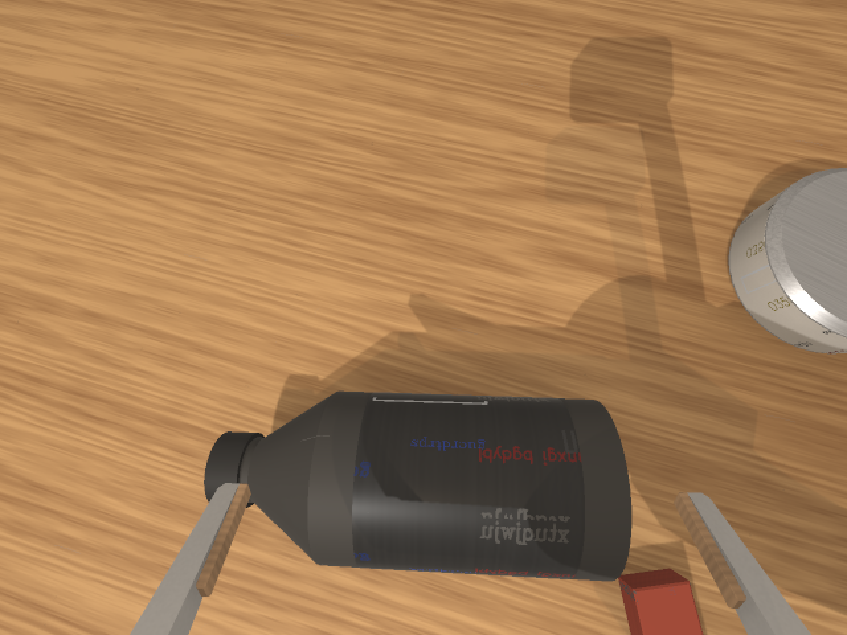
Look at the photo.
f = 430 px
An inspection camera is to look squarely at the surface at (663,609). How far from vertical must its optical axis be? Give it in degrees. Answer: 0
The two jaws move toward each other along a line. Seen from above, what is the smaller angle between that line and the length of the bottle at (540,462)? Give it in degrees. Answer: 1
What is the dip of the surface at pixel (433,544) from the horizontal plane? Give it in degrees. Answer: 33
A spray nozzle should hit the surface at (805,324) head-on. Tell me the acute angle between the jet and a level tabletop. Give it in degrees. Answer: 0
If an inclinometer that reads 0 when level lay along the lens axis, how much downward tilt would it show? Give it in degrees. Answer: 76
